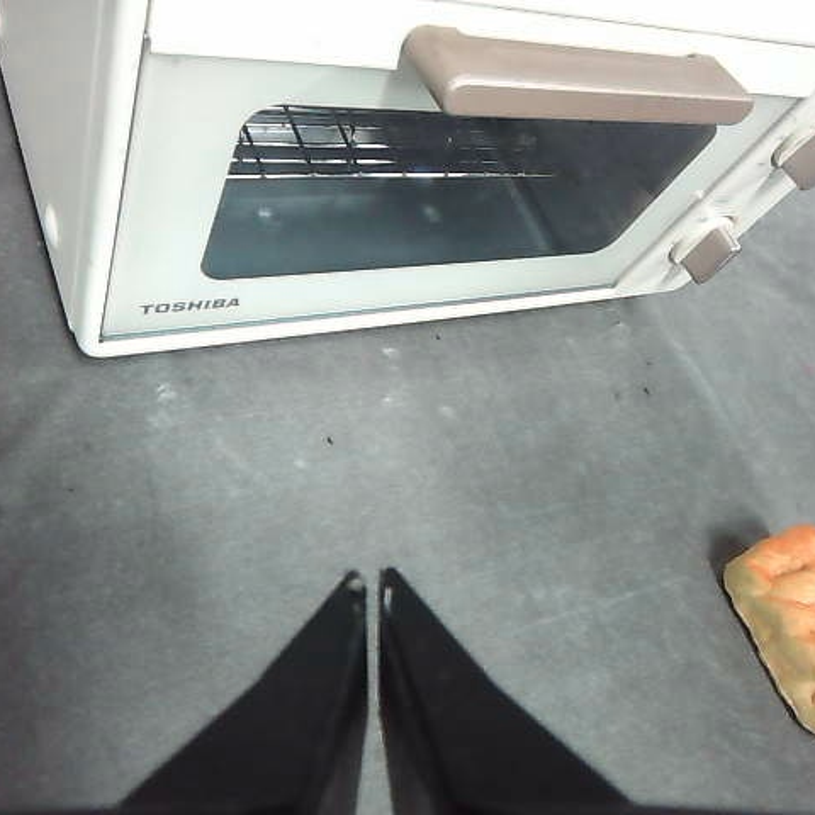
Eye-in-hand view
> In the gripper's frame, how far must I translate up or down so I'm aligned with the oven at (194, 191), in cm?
5.0 centimeters up
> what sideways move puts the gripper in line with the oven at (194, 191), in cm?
5.9 centimeters left
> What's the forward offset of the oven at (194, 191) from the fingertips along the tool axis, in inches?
5.8 inches
